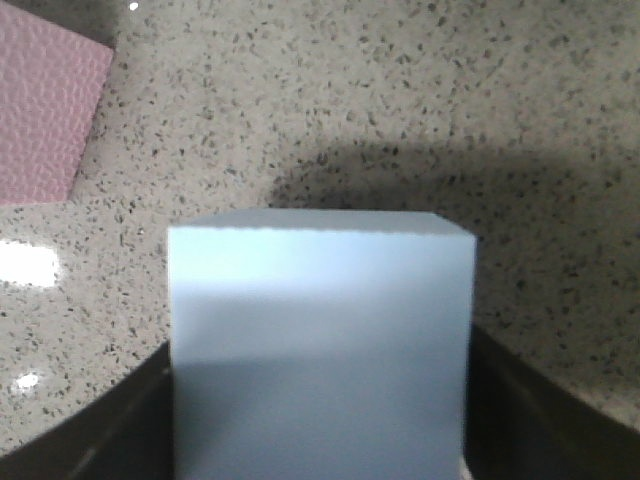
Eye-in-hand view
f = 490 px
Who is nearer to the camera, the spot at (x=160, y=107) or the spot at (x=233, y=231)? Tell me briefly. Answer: The spot at (x=233, y=231) is closest.
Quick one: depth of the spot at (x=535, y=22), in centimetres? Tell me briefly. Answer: That's 14.5 cm.
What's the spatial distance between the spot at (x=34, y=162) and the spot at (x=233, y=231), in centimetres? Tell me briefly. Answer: Straight line: 10.8 cm.
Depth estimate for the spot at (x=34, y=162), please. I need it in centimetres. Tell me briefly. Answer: The depth is 16.4 cm.
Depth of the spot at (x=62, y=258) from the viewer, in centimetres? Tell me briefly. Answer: It's about 19.0 cm away.
